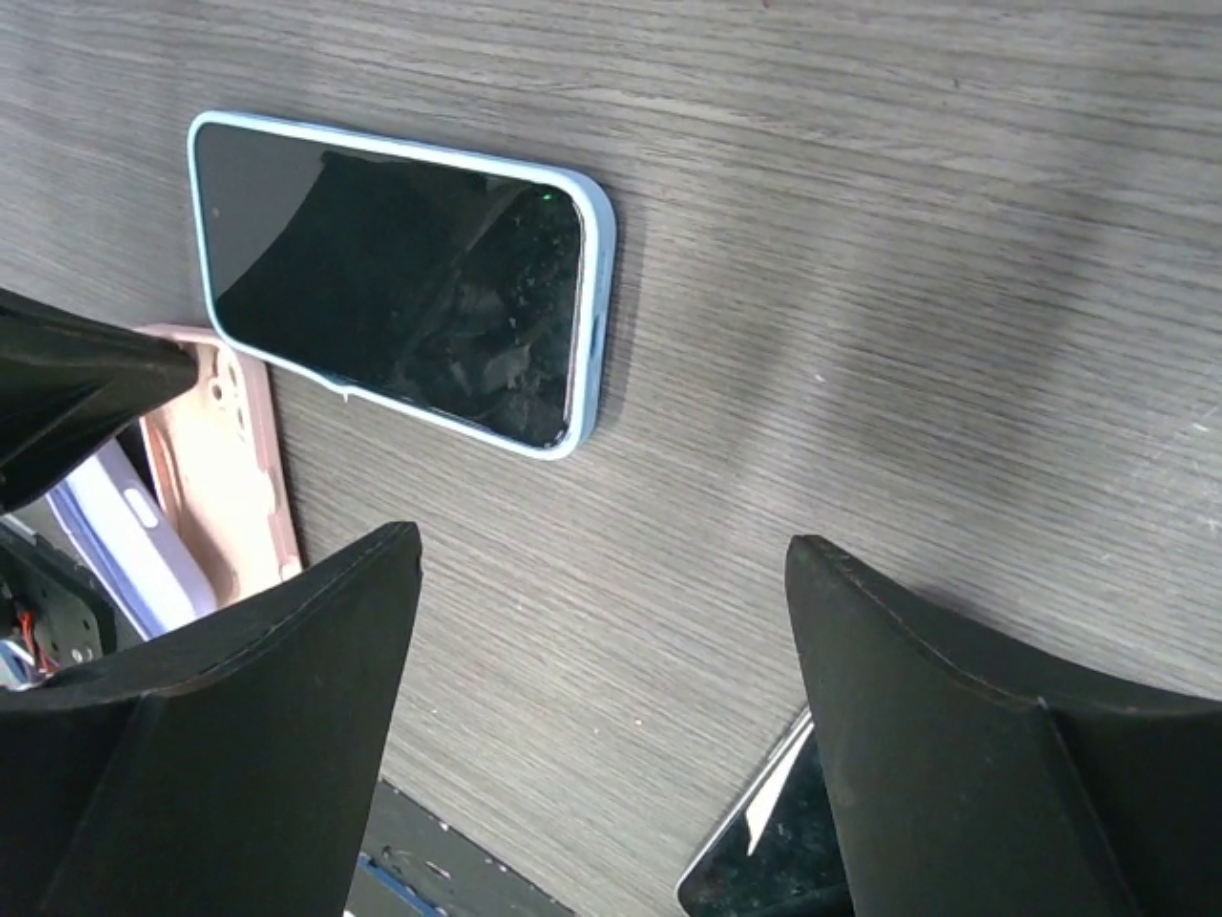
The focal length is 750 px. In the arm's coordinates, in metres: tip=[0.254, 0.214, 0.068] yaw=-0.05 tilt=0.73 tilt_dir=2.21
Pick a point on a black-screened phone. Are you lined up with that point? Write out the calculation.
Black-screened phone: at (394, 277)
Spot straight below the gripper: (707, 468)
Error right in the image: about -0.091 m
Error up in the image: about 0.044 m
Image right, in the arm's axes = (cos(yaw), sin(yaw)) = (cos(-0.05), sin(-0.05)) = (0.999, -0.050)
Image up, in the arm's axes = (-sin(yaw), cos(yaw)) = (0.050, 0.999)
Move = error right * image right + error up * image up = -0.091 * (0.999, -0.050) + 0.044 * (0.050, 0.999) = (-0.089, 0.049) m
Target = tip + move = (0.254, 0.214) + (-0.089, 0.049) = (0.165, 0.263) m
Length of the move = sqrt((-0.089)^2 + 0.049^2) = 0.102 m
Lined up (within 0.02 m)? 0.102 >= 0.02, so no
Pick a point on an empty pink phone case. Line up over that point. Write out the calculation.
Empty pink phone case: at (212, 469)
Spot straight below the gripper: (707, 468)
Error right in the image: about -0.215 m
Error up in the image: about -0.040 m
Image right, in the arm's axes = (cos(yaw), sin(yaw)) = (cos(-0.05), sin(-0.05)) = (0.999, -0.050)
Image up, in the arm's axes = (-sin(yaw), cos(yaw)) = (0.050, 0.999)
Move = error right * image right + error up * image up = -0.215 * (0.999, -0.050) + (-0.040) * (0.050, 0.999) = (-0.217, -0.029) m
Target = tip + move = (0.254, 0.214) + (-0.217, -0.029) = (0.037, 0.185) m
Length of the move = sqrt((-0.217)^2 + (-0.029)^2) = 0.219 m
Lined up to begin with (within 0.02 m)? 0.219 >= 0.02, so no
